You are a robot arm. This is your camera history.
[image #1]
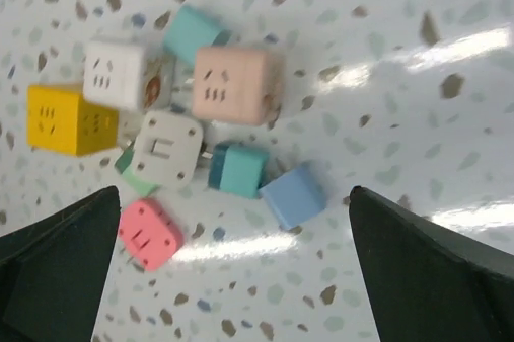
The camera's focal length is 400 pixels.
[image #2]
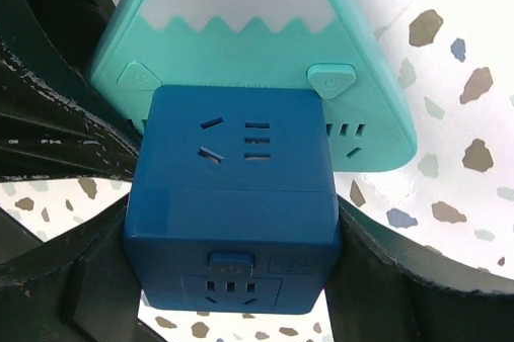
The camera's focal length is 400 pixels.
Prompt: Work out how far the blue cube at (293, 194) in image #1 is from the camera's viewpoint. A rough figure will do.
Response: The blue cube at (293, 194) in image #1 is at a depth of 324 millimeters.

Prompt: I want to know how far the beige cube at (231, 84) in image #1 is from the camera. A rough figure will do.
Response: From where the picture was taken, the beige cube at (231, 84) in image #1 is about 294 millimeters away.

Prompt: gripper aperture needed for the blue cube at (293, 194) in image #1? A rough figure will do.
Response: The real-world width of the blue cube at (293, 194) in image #1 is close to 44 millimeters.

